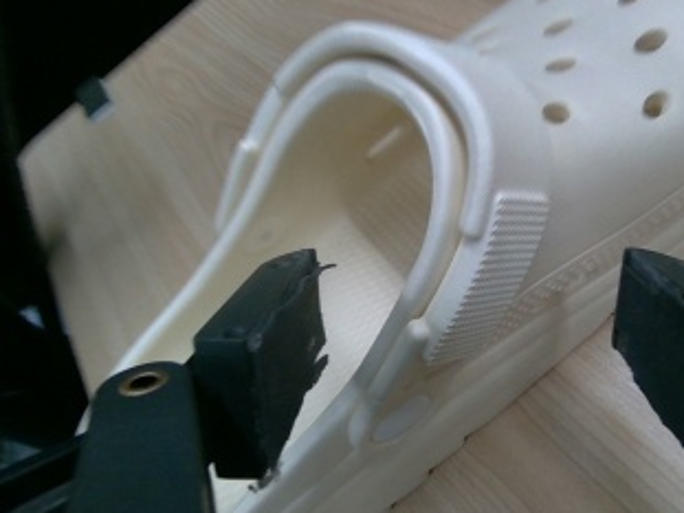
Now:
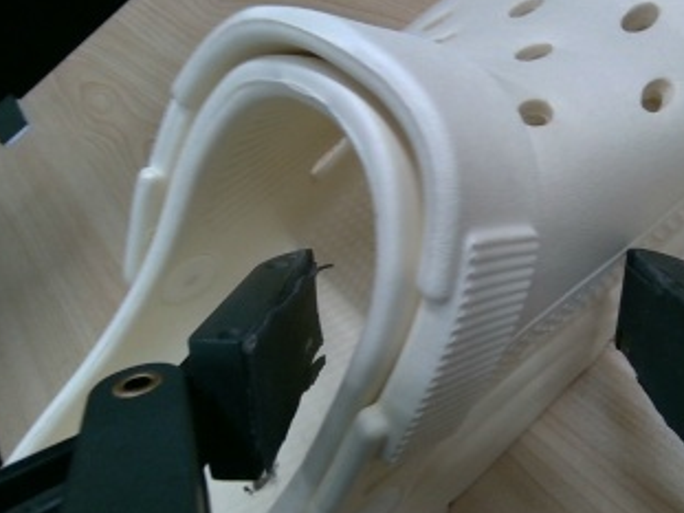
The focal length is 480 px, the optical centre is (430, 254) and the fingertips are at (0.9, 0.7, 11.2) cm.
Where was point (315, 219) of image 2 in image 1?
[366, 194]
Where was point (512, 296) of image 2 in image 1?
[526, 245]
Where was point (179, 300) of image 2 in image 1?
[254, 252]
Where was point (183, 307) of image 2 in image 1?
[255, 259]
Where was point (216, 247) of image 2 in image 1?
[288, 211]
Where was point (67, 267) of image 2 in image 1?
[143, 229]
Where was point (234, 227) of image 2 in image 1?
[301, 196]
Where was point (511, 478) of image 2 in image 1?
[521, 425]
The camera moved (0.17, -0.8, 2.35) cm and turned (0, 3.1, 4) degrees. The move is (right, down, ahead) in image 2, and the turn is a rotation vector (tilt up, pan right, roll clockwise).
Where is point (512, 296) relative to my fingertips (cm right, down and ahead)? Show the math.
In image 1: (526, 245)
Lens distortion: small
With the camera's turn undone = (526, 245) rotated by (0, -3.1, -4) degrees = (498, 239)
Parallax in y = 239 - 296 = -57 px
Pixels from centre = 239 - 254 = -15 px
Depth = (focal length * move down - pixels from centre * move ahead) / parallax = (480 * (-0.8) - (-15) * 2.35) / (-57) = (-384 - (-35.25)) / (-57) = -348.75 / (-57) = 6.1 cm
Right of the camera = (x - centre x) * depth / focal length = (512 - 430) * 6.1 / 480 = 1.0 cm
Down from the camera = (y - centre y) * depth / focal length = (296 - 254) * 6.1 / 480 = 0.5 cm
Offset = (right, down, depth) - fingertips = (1.0, 0.5, 6.1) - (0.9, 0.7, 11.2) = (0.1, -0.2, -5.1) cm
If I closed now, would that point be between the fingertips? maybe
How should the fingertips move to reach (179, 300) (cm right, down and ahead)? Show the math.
In image 1: (254, 252)
Lens distortion: small
With the camera's turn undone = (254, 252) rotated by (0, -3.1, -4) degrees = (224, 265)
Parallax in x = 224 - 179 = 45 px
Pixels from centre = 224 - 430 = -206 px
Depth = (focal length * move right - pixels from centre * move ahead) / parallax = (480 * 0.17 - (-206) * 2.35) / 45 = (81.6 - (-484.1)) / 45 = 565.7 / 45 = 12.6 cm
Right of the camera = (x - centre x) * depth / focal length = (179 - 430) * 12.6 / 480 = -6.6 cm
Down from the camera = (y - centre y) * depth / focal length = (300 - 254) * 12.6 / 480 = 1.2 cm
Offset = (right, down, depth) - fingertips = (-6.6, 1.2, 12.6) - (0.9, 0.7, 11.2) = (-7.5, 0.5, 1.4) cm
If I closed now, would that point be between the fingertips? no
